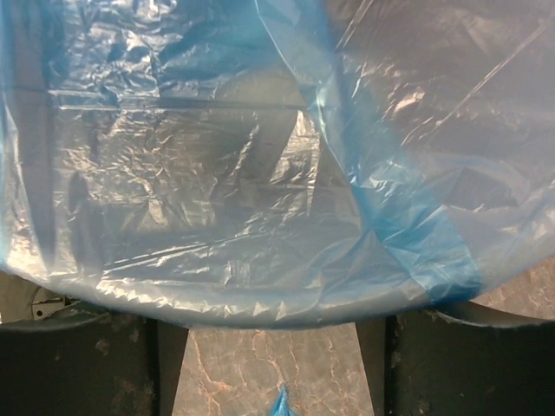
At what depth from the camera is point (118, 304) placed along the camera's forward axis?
0.258ft

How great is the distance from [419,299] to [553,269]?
0.371 meters

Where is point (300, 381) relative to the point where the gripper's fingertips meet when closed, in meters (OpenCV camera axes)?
(0.028, 0.167, 0.211)

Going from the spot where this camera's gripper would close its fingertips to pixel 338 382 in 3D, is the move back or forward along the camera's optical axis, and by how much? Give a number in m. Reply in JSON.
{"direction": "forward", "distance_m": 0.211}

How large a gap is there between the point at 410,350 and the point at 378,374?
1.20 inches

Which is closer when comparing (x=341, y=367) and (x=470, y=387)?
(x=470, y=387)

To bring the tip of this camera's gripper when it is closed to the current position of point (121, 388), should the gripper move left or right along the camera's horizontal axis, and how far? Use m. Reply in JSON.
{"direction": "left", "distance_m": 0.032}

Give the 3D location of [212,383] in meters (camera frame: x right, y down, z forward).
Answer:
(-0.069, 0.186, 0.361)

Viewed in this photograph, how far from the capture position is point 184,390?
1.188ft

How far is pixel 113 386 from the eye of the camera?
0.071 meters

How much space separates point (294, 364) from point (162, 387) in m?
0.286

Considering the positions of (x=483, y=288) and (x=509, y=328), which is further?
(x=483, y=288)

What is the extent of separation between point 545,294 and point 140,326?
41.7cm

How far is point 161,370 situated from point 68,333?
0.050 metres

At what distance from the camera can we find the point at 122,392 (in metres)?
0.075

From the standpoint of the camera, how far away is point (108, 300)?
3.20 inches

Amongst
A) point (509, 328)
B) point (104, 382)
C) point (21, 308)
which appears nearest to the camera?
point (509, 328)

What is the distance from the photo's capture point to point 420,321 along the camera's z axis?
0.246ft

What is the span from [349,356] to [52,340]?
0.353 m

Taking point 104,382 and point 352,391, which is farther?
point 352,391

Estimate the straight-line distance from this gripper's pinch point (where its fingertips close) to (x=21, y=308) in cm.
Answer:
34.1

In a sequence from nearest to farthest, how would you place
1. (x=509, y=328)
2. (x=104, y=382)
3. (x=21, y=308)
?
1. (x=509, y=328)
2. (x=104, y=382)
3. (x=21, y=308)

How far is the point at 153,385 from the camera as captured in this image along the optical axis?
0.093 m

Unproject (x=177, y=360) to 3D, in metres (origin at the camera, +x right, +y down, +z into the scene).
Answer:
(-0.034, 0.052, 0.116)

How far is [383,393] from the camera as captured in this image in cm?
9.9

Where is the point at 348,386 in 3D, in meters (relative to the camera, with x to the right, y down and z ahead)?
(0.077, 0.189, 0.361)

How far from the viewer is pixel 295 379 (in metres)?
0.360
